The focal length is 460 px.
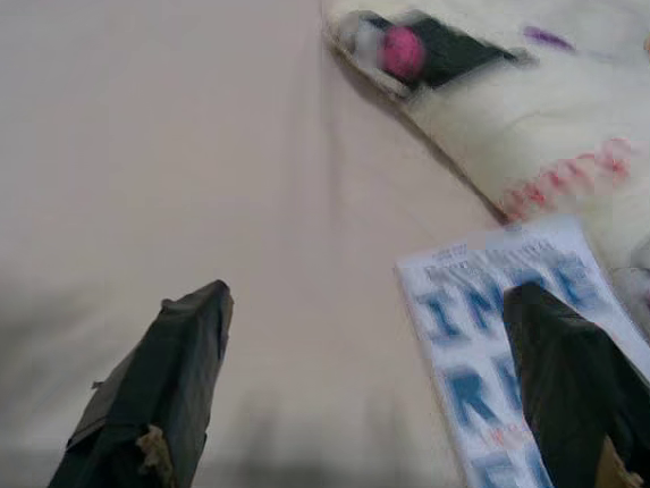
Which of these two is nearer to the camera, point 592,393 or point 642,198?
point 592,393

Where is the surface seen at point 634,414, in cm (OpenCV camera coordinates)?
(4.4, 2.4, 6.5)

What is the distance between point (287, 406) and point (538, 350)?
255mm

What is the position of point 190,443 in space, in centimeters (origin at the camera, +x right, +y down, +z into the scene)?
(-2.3, 3.4, 7.9)

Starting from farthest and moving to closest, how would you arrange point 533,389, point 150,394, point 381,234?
1. point 381,234
2. point 533,389
3. point 150,394

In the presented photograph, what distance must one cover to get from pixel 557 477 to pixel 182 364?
68mm

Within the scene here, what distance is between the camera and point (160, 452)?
67 mm

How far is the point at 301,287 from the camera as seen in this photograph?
0.366 m

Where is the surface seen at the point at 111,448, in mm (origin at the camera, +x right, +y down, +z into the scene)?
(-29, 28, 61)

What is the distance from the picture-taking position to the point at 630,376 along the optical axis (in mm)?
71

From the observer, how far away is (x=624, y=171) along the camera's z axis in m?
0.354

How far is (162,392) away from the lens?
2.75 inches

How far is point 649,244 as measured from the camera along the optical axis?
33.7 centimetres

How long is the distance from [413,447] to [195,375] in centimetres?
26.7

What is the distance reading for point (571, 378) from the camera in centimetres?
7.7

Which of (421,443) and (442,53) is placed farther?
(442,53)

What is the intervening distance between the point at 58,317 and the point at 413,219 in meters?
0.294

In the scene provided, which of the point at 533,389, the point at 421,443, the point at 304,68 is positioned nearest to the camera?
the point at 533,389

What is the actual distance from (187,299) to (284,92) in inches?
17.33

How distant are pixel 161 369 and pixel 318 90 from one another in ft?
1.538

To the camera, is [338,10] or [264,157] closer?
[264,157]

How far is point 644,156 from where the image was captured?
1.157 ft

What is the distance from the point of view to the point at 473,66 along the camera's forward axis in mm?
408
